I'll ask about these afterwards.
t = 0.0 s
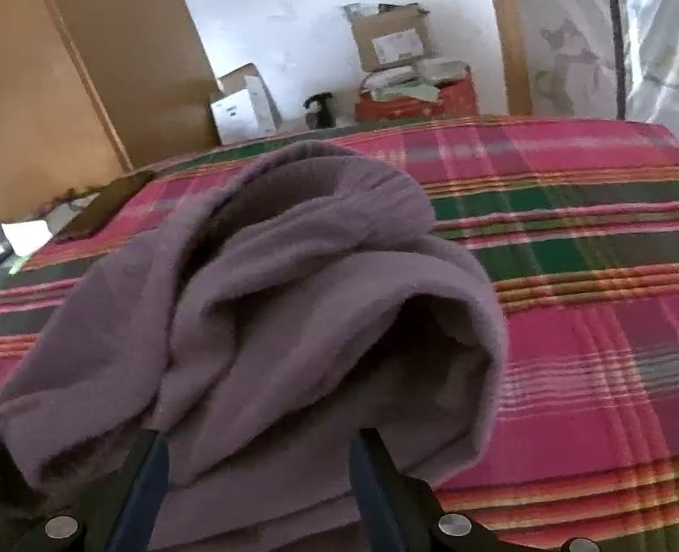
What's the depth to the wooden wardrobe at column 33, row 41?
84.3 cm
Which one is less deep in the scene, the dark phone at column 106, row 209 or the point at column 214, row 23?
The dark phone at column 106, row 209
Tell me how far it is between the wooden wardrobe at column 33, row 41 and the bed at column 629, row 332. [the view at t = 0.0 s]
129.0 cm
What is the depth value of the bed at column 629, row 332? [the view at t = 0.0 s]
21.1 cm
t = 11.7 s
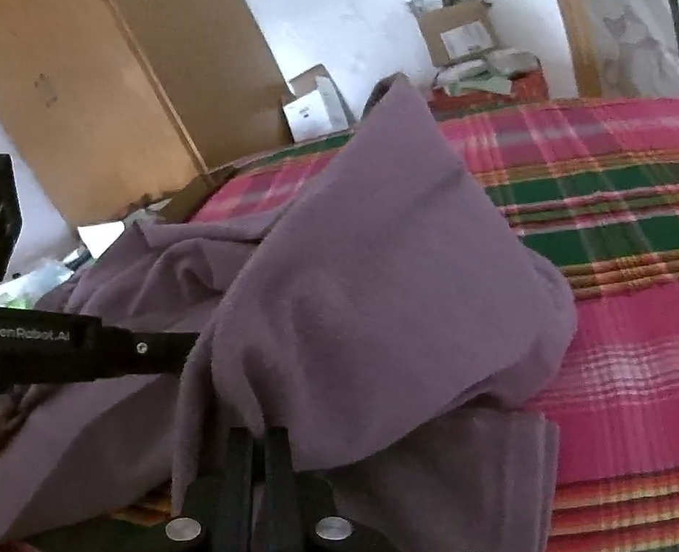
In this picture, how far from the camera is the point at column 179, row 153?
111.2 cm
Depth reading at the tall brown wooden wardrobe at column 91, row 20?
88.6 cm
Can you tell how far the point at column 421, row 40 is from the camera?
123.0 cm
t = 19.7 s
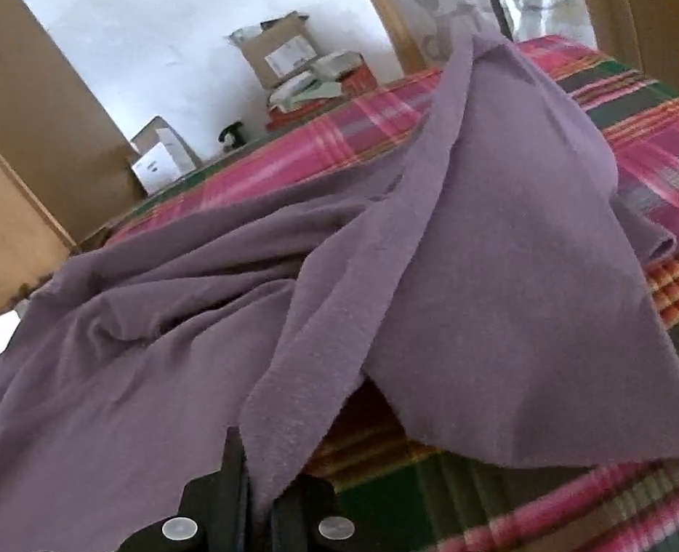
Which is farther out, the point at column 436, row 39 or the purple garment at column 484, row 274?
The point at column 436, row 39
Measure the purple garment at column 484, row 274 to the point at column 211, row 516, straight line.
13.0 cm
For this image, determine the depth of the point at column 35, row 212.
95.2 cm
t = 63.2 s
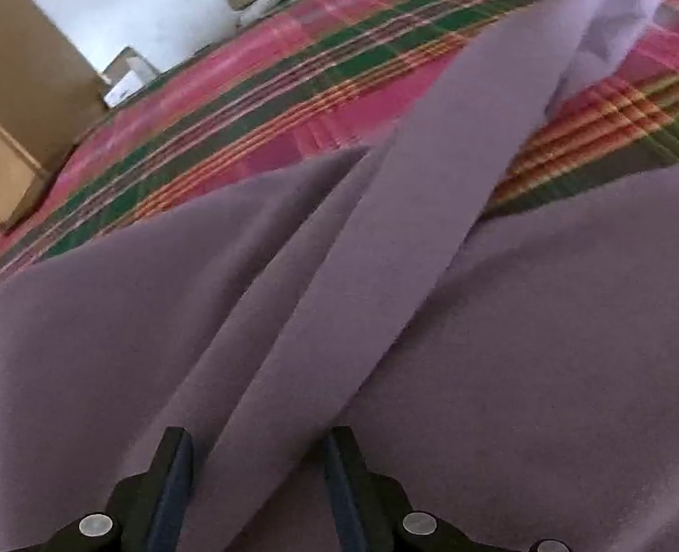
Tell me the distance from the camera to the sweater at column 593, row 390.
10.3 cm
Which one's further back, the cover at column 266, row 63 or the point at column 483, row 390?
The cover at column 266, row 63
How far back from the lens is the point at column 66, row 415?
13.1 cm
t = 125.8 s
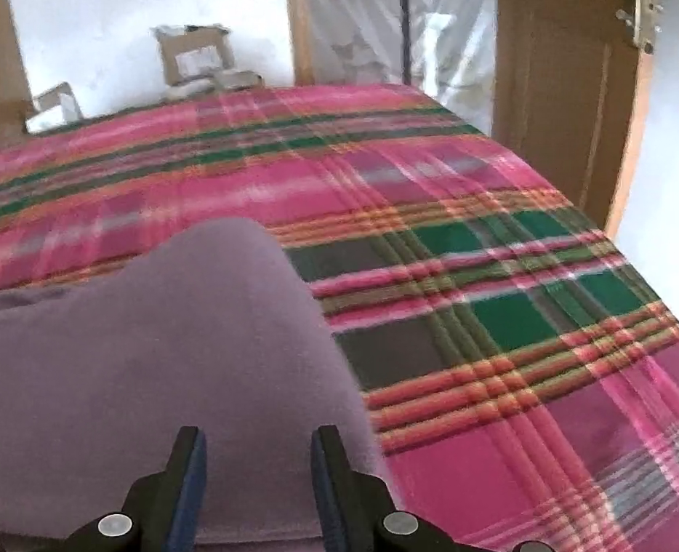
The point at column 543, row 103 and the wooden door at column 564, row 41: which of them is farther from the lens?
The point at column 543, row 103
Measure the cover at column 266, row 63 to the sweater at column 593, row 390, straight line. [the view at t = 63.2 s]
37.7 cm
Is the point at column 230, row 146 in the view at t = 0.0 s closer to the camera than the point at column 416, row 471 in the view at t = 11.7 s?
No
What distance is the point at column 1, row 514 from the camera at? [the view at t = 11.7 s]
19.5 cm
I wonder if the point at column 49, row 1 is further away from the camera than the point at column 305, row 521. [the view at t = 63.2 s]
Yes
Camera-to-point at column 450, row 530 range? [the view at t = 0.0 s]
7.4 cm
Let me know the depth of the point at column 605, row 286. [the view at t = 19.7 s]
15.4 cm
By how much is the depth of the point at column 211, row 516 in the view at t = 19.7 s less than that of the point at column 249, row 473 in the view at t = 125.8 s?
4.2 cm
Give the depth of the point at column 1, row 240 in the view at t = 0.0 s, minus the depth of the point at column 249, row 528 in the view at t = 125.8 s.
129.7 cm
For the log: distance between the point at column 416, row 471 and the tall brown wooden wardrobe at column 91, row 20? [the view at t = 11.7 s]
122.2 cm
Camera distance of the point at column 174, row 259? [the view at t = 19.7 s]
32.2 cm
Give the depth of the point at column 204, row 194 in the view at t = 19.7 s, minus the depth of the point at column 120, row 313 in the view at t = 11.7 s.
18.4 cm
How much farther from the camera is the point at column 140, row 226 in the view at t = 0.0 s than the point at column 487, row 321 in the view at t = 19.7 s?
28.9 cm
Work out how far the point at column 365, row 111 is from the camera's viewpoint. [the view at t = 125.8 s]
51.1 cm
